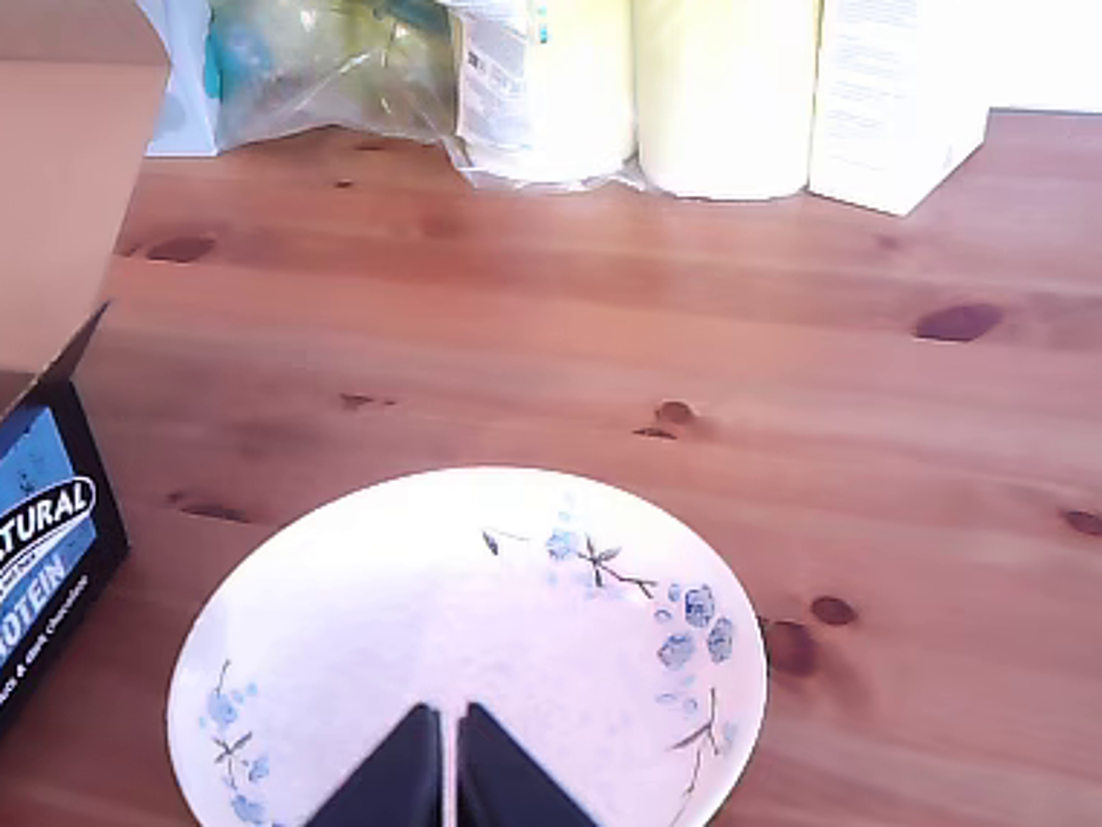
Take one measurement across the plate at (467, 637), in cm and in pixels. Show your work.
True span ≈ 19.2 cm
Edge pixels: (174, 672), (764, 667)
Apparent span = √((764 - 174)² + (672 - 667)²) = 590 px
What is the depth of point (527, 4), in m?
0.652
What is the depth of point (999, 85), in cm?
73.4
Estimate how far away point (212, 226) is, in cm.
75.5
